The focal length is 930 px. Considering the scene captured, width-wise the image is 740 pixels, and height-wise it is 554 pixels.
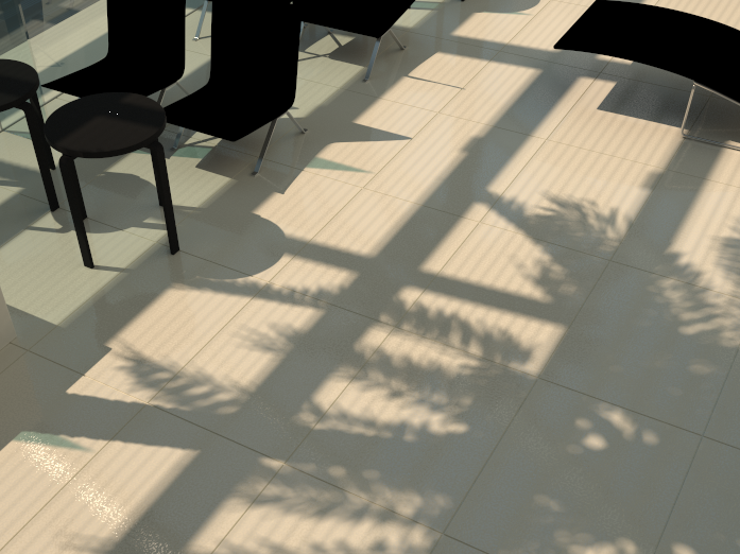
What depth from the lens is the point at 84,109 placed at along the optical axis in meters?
5.37

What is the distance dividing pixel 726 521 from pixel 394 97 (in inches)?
164

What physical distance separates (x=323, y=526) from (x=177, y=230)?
247cm

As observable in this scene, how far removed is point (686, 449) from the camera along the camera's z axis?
14.4ft

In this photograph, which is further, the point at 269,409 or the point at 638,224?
the point at 638,224

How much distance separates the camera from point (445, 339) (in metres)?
5.00

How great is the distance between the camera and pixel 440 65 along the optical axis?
24.8 feet

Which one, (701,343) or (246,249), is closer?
(701,343)

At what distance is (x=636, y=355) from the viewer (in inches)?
194

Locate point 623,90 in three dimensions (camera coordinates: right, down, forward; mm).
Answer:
(1864, -1353, 7232)

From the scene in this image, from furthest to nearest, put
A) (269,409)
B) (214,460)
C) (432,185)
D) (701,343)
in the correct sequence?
1. (432,185)
2. (701,343)
3. (269,409)
4. (214,460)

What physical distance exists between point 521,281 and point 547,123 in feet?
6.08

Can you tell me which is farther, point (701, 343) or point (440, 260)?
point (440, 260)

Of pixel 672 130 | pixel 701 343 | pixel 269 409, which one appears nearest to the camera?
pixel 269 409

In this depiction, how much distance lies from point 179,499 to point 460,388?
152 cm

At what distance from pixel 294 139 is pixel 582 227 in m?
2.11

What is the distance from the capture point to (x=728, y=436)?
4.47 m

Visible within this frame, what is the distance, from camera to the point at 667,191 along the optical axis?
20.2 feet

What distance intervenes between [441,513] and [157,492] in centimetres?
130

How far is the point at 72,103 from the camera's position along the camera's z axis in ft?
17.8

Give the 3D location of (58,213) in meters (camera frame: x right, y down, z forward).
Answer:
(-2.00, -0.41, 5.92)

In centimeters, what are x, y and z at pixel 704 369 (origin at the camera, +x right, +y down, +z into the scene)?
(170, 48, 483)

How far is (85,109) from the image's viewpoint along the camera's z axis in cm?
537
